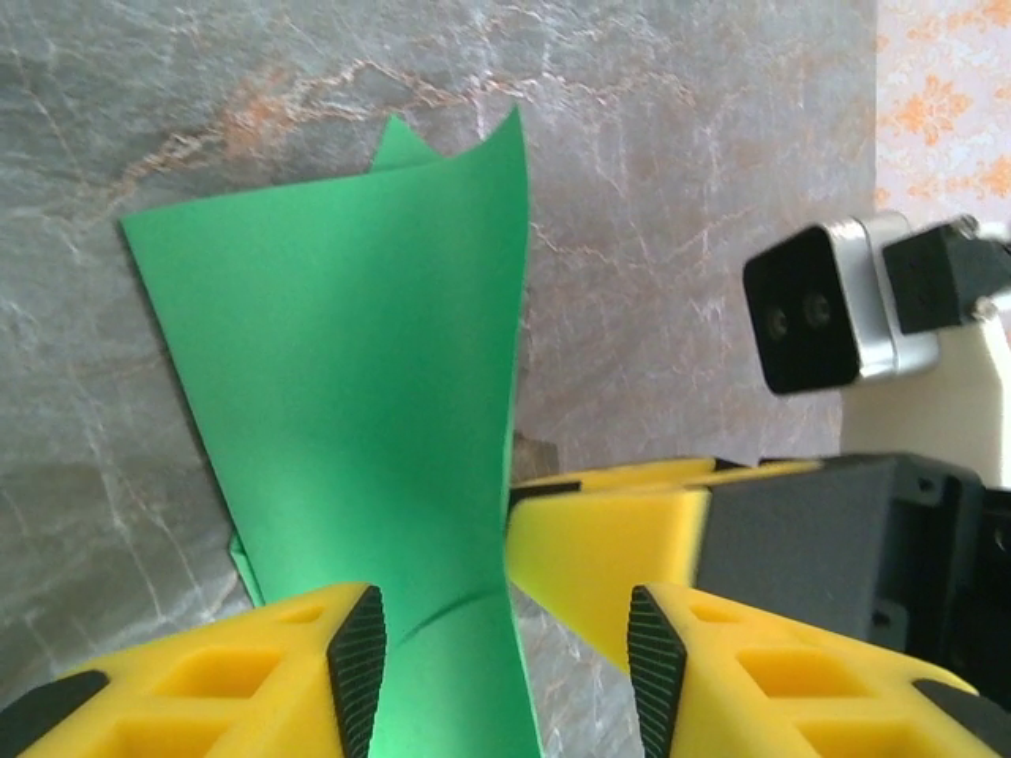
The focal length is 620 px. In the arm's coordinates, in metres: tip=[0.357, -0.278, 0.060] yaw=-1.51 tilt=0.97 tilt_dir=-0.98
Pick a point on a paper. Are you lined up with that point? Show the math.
Paper: at (362, 395)
Spot straight below the gripper: (331, 557)
Error right in the image ≈ 0.007 m
Error up in the image ≈ 0.032 m
Image right, in the arm's axes = (cos(yaw), sin(yaw)) = (cos(-1.51), sin(-1.51)) = (0.061, -0.998)
Image up, in the arm's axes = (-sin(yaw), cos(yaw)) = (0.998, 0.061)
Move = error right · image right + error up · image up = 0.007 · (0.061, -0.998) + 0.032 · (0.998, 0.061) = (0.032, -0.005) m
Goal = tip + move = (0.357, -0.278) + (0.032, -0.005) = (0.389, -0.283) m
Distance to move = √(0.032² + (-0.005)²) = 0.032 m
Lined up (within 0.02 m)? 0.032 ≥ 0.02, so no
